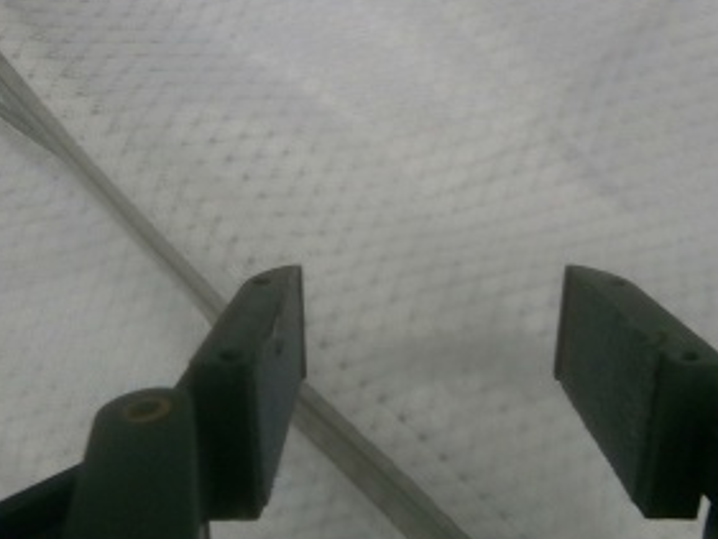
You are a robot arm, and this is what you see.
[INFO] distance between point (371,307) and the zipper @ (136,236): 7.4 cm
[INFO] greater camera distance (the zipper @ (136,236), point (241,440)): the zipper @ (136,236)
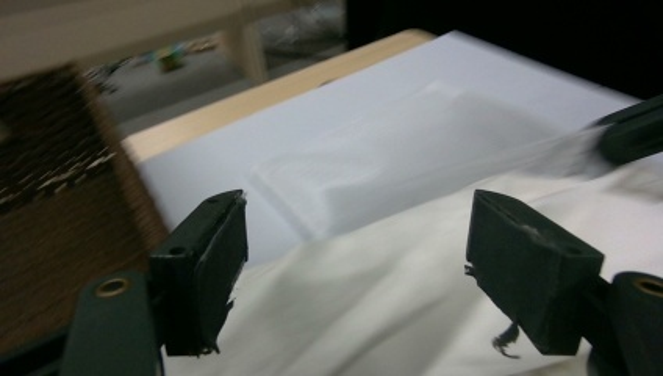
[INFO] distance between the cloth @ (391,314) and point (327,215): 11.0 cm
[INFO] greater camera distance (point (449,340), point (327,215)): point (327,215)
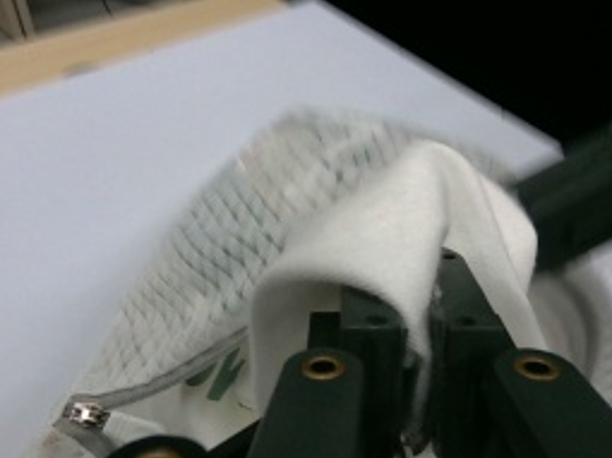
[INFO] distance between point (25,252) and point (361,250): 26.4 cm
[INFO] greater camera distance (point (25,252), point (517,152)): point (517,152)
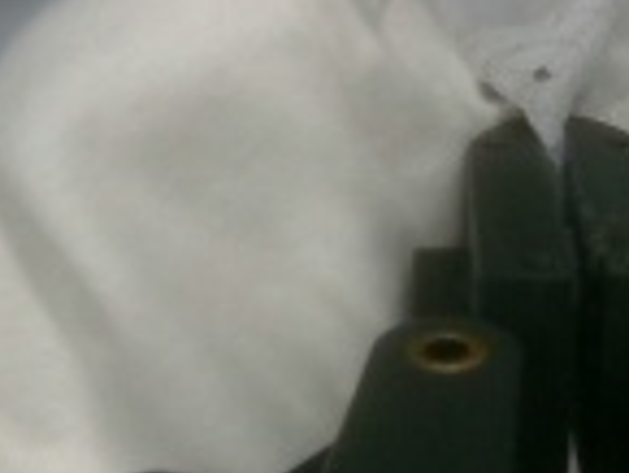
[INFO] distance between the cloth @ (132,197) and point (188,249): 0.8 cm
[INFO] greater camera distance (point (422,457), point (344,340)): point (344,340)
